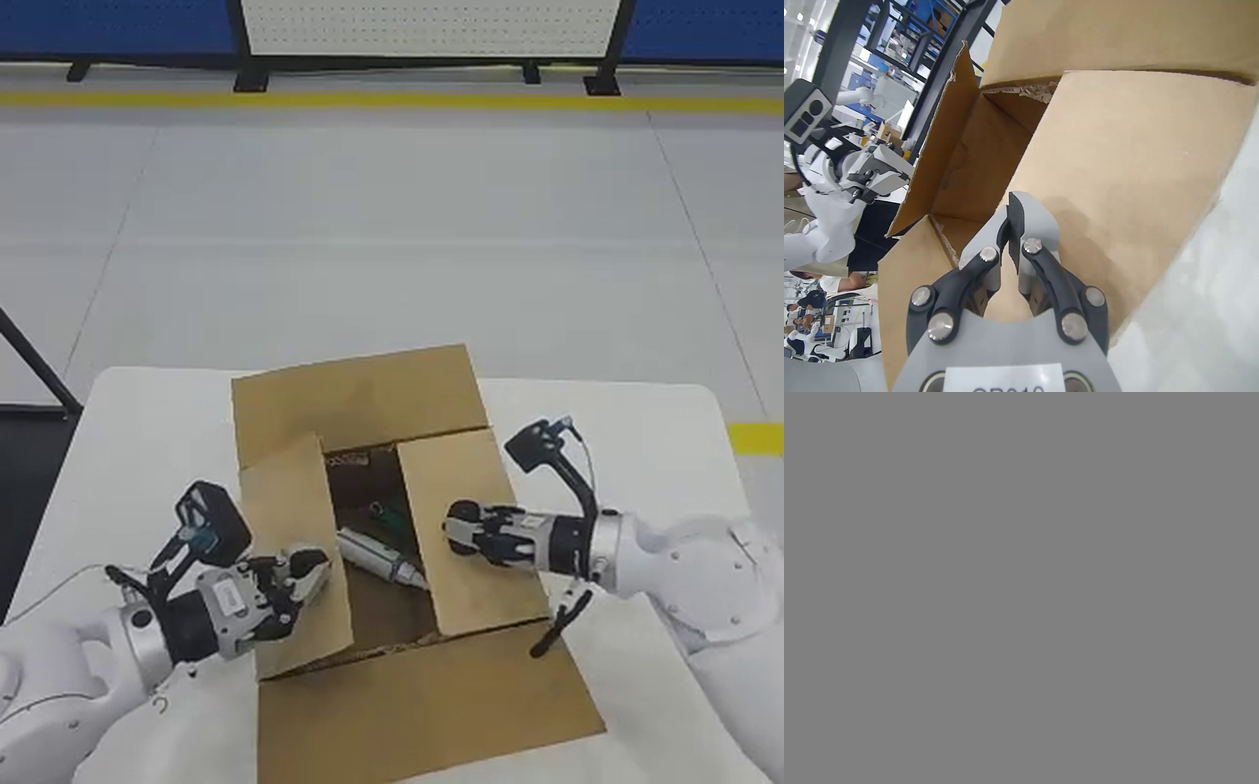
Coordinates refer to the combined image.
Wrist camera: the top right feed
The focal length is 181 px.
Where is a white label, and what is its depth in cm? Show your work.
Location: (1005, 377)
Opposite edges: (945, 377), (1063, 377)
Size in the image = 1063 - 945 = 118 px
Actual size ≈ 3.3 cm
Depth = focal length × actual size / size in the image = 181 × 3.3 / 118 = 5.1 cm
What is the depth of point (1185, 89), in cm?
9.1
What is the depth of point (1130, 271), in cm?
9.6
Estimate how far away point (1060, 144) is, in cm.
14.4
